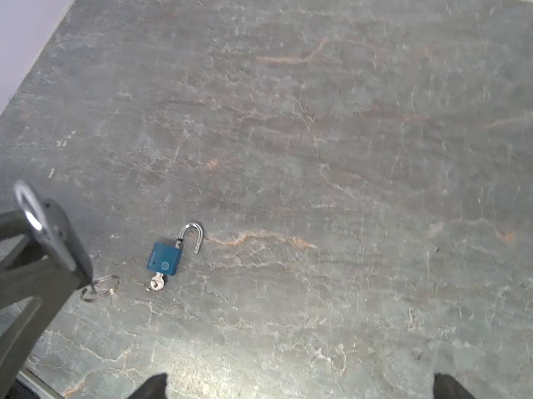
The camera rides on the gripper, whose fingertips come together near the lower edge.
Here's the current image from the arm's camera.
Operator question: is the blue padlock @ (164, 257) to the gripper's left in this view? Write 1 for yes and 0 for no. 1
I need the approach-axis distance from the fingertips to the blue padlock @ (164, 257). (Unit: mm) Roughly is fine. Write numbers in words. two hundred seventy-eight millimetres
